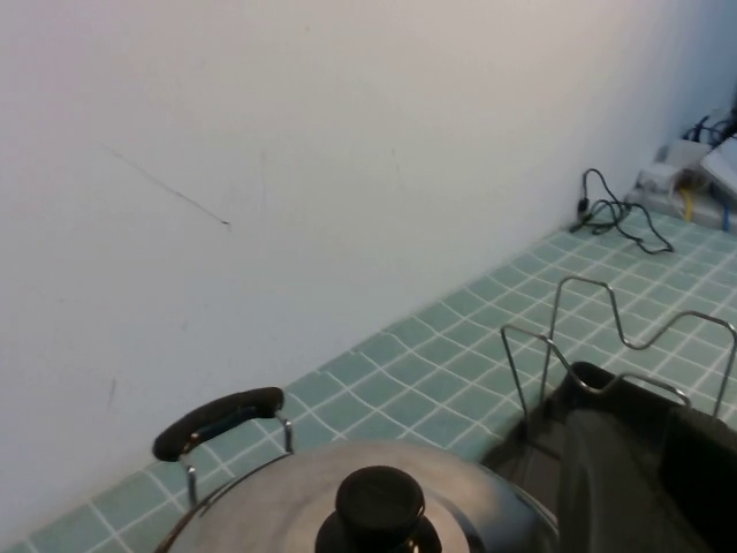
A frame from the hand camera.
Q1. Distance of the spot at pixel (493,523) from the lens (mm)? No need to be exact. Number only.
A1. 329

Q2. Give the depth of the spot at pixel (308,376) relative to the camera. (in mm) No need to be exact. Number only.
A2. 702

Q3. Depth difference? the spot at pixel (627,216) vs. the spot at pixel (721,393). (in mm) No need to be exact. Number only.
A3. 386

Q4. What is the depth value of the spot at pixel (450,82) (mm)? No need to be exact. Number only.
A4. 684

